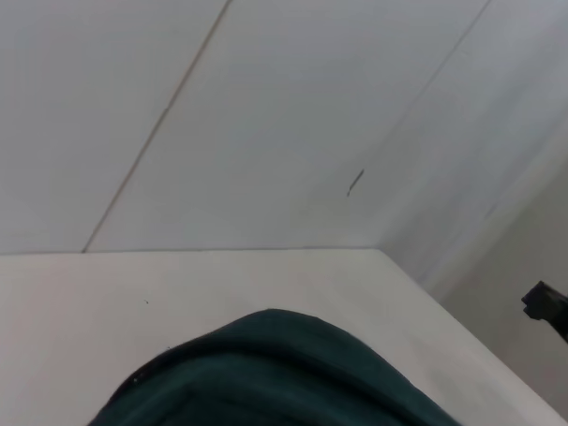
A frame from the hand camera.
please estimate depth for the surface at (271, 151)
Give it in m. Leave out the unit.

0.598

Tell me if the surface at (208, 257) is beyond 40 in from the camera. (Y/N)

N

